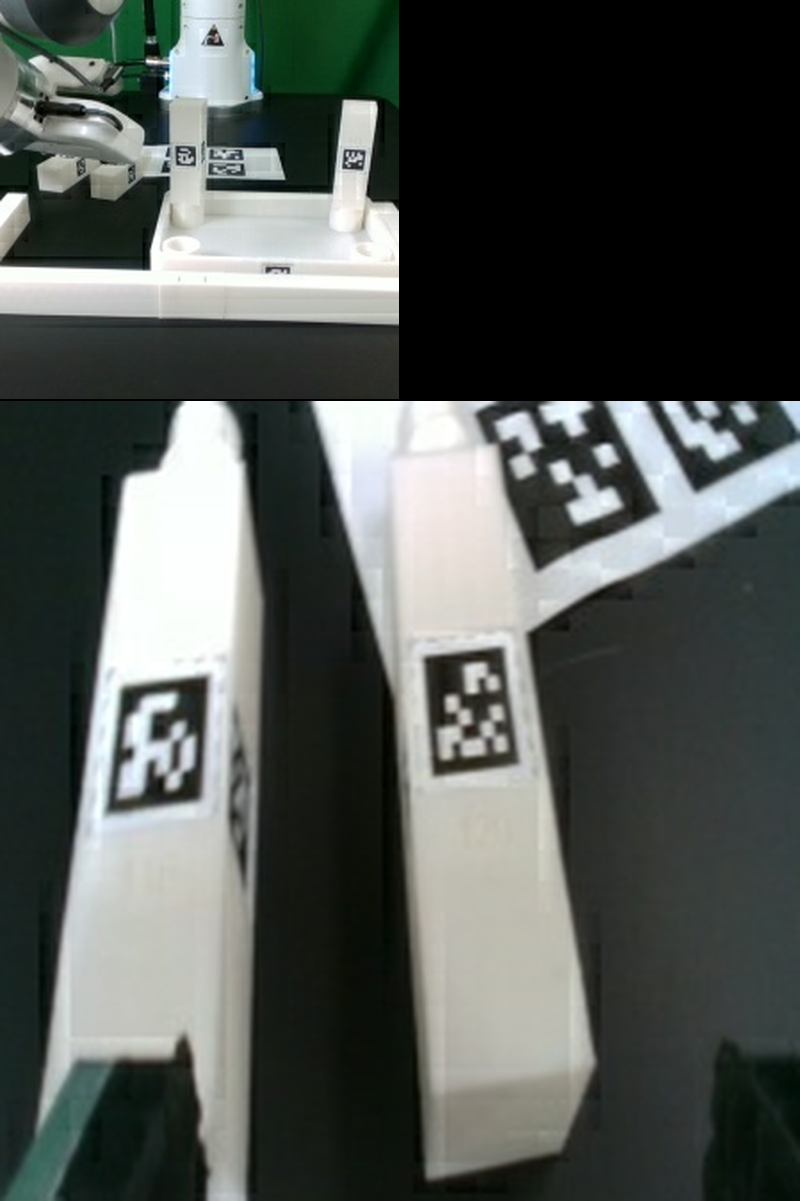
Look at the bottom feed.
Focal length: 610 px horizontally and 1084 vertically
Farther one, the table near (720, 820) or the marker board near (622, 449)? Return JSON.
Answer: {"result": "marker board"}
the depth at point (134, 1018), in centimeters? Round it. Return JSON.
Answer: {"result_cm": 12}
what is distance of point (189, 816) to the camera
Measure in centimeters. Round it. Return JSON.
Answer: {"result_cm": 13}
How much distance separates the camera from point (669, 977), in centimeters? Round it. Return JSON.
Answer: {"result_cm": 15}
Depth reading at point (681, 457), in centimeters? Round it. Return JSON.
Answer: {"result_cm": 21}
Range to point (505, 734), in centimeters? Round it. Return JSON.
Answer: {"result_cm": 14}
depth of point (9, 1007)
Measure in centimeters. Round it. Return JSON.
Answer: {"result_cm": 15}
